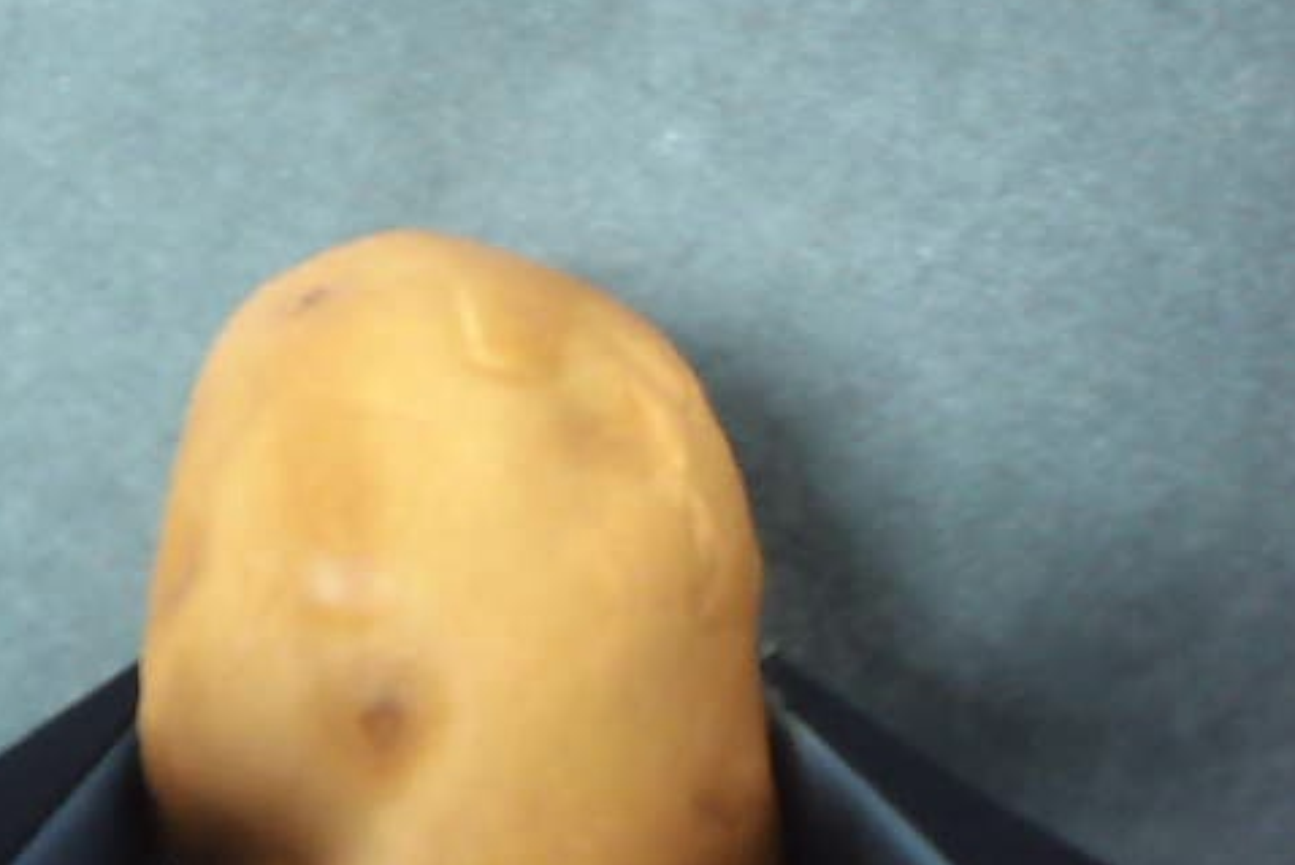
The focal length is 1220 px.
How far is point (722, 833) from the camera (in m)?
0.09
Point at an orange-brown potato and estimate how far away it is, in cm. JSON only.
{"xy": [461, 660], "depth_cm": 8.5}
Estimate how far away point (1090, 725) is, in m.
0.14
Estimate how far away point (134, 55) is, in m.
0.22
